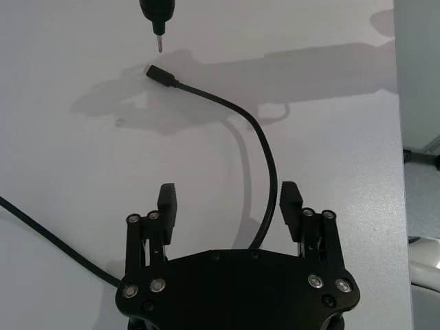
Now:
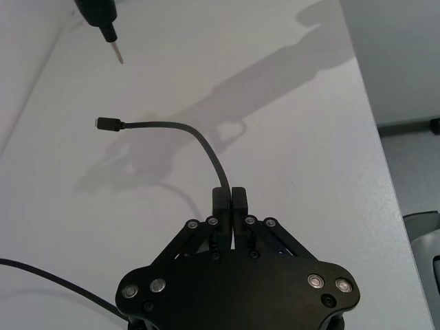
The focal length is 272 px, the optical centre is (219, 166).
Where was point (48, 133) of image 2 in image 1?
[17, 36]
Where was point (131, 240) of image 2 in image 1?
[98, 197]
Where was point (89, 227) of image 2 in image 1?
[47, 168]
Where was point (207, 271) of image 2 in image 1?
on the gripper
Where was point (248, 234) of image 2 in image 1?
moved
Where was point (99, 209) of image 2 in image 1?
[65, 149]
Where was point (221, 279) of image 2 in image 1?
on the gripper
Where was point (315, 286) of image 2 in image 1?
on the gripper
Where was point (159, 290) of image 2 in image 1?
on the gripper
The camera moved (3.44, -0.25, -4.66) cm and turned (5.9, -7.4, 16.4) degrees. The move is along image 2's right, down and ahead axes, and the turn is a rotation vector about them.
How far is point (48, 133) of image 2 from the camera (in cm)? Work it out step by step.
Same point in image 1: (17, 36)
Lens distortion: small
Without the rotation = (17, 36) rotated by (-5.9, 7.4, -16.4) degrees = (51, 127)
Disparity in y = 127 - 133 = -6 px, too small to triangulate
Depth by eye ≈ 45.7 cm
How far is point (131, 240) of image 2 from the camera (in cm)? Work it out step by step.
Same point in image 1: (98, 197)
Lens distortion: small
Without the rotation = (98, 197) rotated by (-5.9, 7.4, -16.4) degrees = (152, 251)
Disparity in x = 152 - 131 = 21 px
Pixels from centre = 152 - 219 = -67 px
Depth = (focal length × move right - pixels from centre × move ahead) / disparity = (272 × 3.44 - (-67) × (-4.66)) / 21 = (935.68 - 312.22) / 21 = 623.46 / 21 = 29.7 cm
